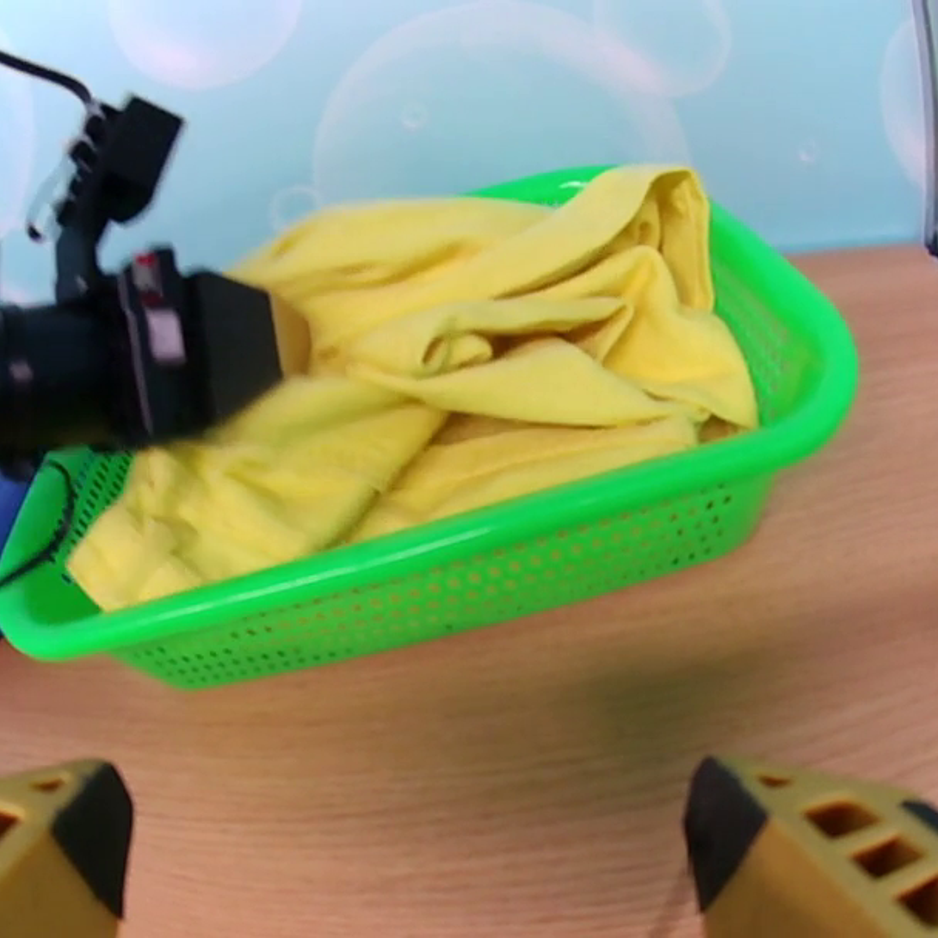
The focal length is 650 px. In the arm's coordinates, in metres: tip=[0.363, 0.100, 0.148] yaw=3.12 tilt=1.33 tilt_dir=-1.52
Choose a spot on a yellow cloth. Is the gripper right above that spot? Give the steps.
Yellow cloth: pixel (508, 349)
Spot straight below the gripper: (537, 917)
Error right in the image ≈ 0.026 m (measured parallel to the ground, though from here the point appears left of the landing spot)
Error up in the image ≈ 0.203 m
Image right, in the arm's axes = (cos(yaw), sin(yaw)) = (cos(3.12), sin(3.12)) = (-1.000, 0.022)
Image up, in the arm's axes = (-sin(yaw), cos(yaw)) = (-0.022, -1.000)
Move = error right × image right + error up × image up = 0.026 × (-1.000, 0.022) + 0.203 × (-0.022, -1.000) = (-0.030, -0.202) m
Target = tip + move = (0.363, 0.100) + (-0.030, -0.202) = (0.333, -0.102) m
Length of the move = √((-0.030)² + (-0.202)²) = 0.204 m
Lined up (within 0.02 m)? 0.204 ≥ 0.02, so no
